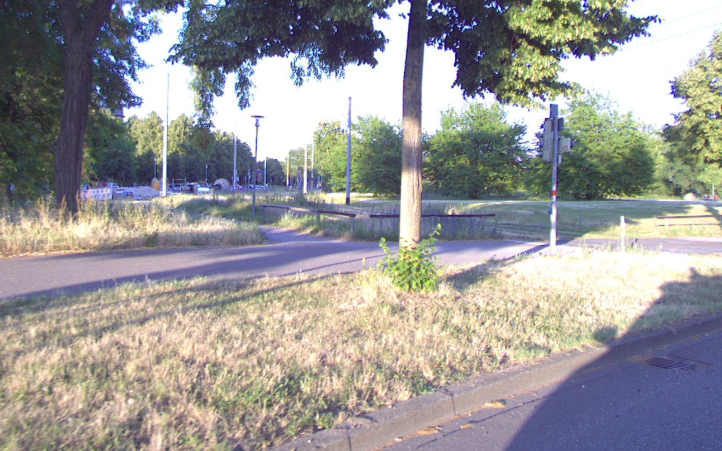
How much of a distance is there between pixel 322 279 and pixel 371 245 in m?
5.38

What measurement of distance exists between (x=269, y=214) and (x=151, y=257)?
1240 cm

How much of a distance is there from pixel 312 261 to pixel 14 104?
15711 mm

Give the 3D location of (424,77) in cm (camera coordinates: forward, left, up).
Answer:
(749, -82, 189)

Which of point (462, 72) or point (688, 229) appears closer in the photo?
point (462, 72)

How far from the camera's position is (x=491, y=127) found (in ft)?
176

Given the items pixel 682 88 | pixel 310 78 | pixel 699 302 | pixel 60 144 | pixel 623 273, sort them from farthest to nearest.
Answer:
pixel 682 88 → pixel 60 144 → pixel 310 78 → pixel 623 273 → pixel 699 302

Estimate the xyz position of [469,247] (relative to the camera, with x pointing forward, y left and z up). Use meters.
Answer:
(14.29, -2.63, -0.51)

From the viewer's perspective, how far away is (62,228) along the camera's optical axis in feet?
37.2

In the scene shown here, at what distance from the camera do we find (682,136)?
27070mm

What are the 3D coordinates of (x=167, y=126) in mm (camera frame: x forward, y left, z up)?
(40448, 14723, 7208)

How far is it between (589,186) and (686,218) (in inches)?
999

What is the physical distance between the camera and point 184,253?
10370 millimetres

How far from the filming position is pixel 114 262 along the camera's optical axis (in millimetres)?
9013

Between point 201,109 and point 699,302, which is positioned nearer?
point 699,302

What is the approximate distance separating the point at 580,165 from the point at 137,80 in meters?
40.5

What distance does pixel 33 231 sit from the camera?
1057 cm

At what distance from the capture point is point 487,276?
9.25 m

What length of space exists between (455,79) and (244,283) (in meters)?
4.50

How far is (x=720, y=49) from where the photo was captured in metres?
24.8

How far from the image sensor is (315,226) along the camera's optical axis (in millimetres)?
16782

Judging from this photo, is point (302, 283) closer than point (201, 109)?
Yes

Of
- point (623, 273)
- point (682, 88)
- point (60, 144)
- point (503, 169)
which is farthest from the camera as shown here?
point (503, 169)
